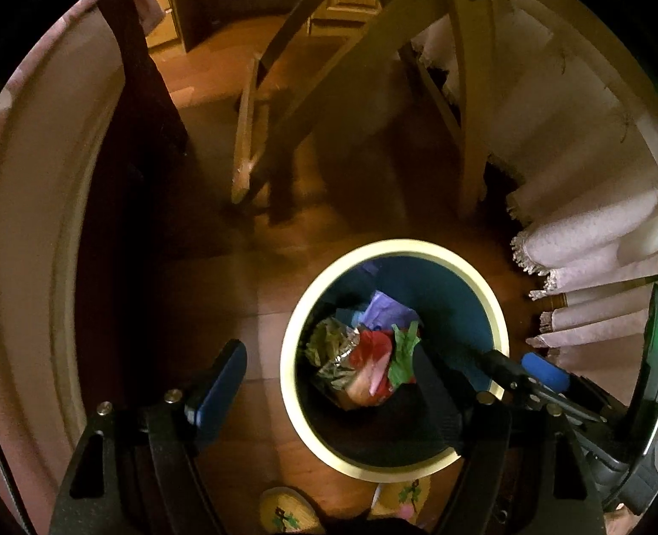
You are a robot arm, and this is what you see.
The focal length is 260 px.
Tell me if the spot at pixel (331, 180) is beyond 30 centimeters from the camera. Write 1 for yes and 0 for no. 1
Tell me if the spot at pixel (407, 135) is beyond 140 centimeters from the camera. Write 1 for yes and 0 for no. 0
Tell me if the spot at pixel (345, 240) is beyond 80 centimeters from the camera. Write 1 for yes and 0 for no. 0
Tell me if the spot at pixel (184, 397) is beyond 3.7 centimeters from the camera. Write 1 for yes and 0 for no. 1
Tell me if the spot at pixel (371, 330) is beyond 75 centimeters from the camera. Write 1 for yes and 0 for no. 0
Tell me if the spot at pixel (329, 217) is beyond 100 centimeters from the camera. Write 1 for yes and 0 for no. 0
